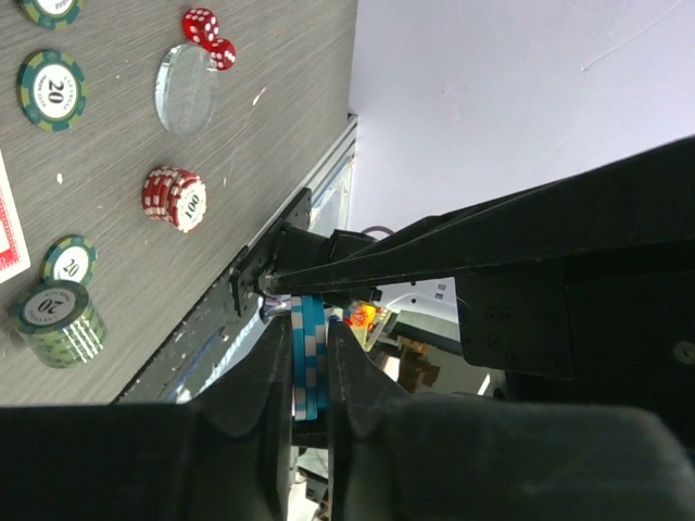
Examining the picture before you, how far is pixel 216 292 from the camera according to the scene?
474 mm

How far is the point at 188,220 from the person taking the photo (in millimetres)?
339

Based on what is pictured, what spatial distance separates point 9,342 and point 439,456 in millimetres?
293

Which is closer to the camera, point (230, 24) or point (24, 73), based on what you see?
point (24, 73)

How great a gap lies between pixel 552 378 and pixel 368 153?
2.298 ft

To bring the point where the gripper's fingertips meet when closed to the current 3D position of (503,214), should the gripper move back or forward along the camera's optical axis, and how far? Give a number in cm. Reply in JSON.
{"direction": "back", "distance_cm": 1.8}

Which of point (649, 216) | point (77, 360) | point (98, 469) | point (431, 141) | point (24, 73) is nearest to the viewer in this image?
point (98, 469)

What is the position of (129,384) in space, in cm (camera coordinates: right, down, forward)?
(-18.1, 10.3, 37.7)

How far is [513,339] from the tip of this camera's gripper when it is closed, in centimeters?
7.3

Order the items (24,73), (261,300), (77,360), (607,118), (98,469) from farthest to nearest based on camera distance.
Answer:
(607,118) > (261,300) > (77,360) > (24,73) > (98,469)

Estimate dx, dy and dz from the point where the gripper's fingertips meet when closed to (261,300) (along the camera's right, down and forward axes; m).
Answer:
(-0.097, 0.032, 0.443)

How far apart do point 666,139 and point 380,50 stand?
0.406m

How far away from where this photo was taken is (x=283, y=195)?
22.94 inches

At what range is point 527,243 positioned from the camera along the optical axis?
0.128 metres

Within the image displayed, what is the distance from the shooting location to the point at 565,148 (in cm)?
70.1

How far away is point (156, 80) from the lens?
302 millimetres

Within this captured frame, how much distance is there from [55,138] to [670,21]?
2.154ft

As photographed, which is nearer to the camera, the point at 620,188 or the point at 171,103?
the point at 620,188

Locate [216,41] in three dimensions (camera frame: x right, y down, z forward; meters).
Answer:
(-0.097, -0.162, 0.340)

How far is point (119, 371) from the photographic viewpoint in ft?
1.163

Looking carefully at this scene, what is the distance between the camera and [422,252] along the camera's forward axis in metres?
0.137

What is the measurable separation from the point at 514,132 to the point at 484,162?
6.5cm

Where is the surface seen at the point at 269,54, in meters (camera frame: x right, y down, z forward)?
(-0.074, -0.195, 0.439)

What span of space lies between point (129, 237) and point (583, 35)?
1.934 feet

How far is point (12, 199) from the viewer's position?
0.224m

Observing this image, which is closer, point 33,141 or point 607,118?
point 33,141

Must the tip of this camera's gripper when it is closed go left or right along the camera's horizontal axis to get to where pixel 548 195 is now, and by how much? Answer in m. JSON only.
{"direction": "right", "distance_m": 0.066}
